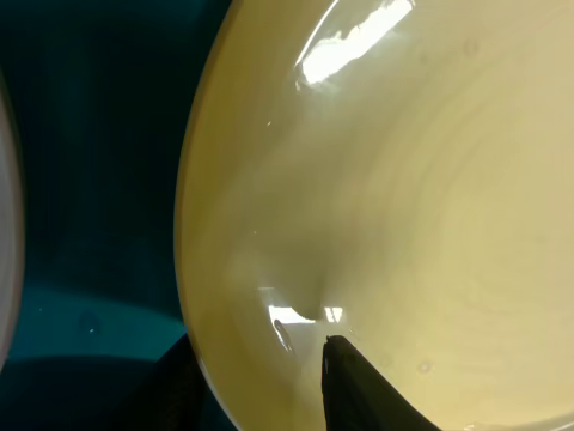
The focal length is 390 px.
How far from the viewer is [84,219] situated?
9.0 cm

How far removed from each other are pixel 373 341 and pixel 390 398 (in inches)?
1.79

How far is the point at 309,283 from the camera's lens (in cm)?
10.2

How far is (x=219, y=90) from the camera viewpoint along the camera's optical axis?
0.085 m

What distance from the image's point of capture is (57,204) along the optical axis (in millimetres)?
88

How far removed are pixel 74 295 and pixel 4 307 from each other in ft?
0.052

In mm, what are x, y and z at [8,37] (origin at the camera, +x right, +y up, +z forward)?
(-56, 36, 75)

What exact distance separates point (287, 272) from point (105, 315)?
5.0 cm

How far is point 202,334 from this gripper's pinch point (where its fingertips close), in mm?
16

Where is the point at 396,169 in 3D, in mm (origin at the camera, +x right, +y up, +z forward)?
(27, 11, 97)

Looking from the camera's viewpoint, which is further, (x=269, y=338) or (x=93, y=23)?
(x=269, y=338)

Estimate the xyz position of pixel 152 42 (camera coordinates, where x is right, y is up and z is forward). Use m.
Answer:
(-0.028, 0.036, 0.080)

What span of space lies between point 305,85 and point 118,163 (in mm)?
46

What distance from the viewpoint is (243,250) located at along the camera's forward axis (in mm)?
95

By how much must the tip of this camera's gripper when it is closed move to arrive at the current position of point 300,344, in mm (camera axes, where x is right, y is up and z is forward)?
(10, -1, 12)

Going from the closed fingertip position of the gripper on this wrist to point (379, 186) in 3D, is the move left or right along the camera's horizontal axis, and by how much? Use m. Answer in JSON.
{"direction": "right", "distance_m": 0.029}

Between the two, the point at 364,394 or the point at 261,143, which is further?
the point at 261,143

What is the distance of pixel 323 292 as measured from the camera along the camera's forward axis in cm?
10.3

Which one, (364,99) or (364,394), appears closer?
(364,394)

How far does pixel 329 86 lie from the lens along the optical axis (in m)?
0.090

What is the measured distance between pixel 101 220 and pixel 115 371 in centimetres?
4.6

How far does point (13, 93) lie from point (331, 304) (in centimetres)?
9.0

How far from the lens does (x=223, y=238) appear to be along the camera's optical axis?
0.093 m

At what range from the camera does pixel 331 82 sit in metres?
0.090
